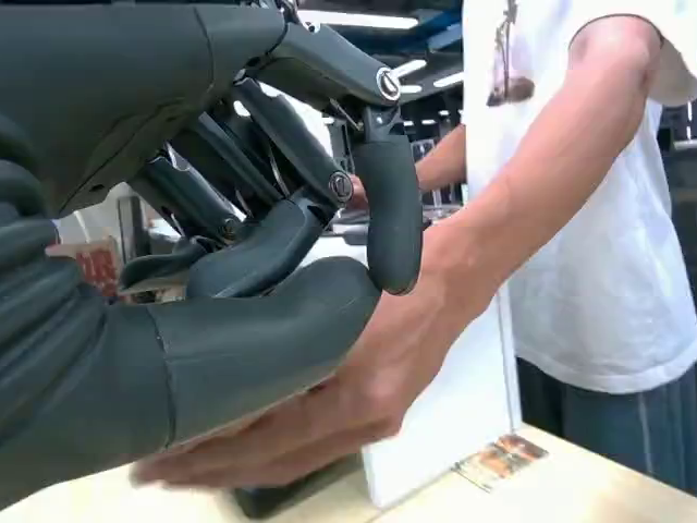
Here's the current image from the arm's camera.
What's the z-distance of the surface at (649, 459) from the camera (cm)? About 54.8 centimeters.
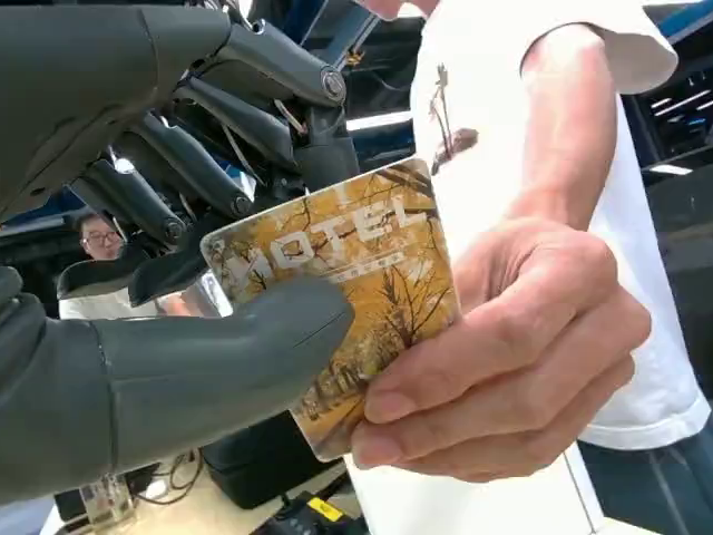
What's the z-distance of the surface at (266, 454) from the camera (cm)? About 78.8 centimeters.
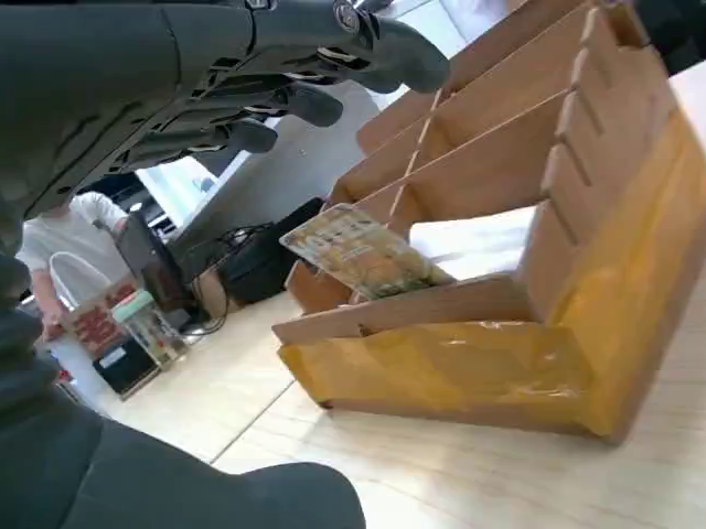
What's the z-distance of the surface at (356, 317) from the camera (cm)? About 22.3 centimeters.
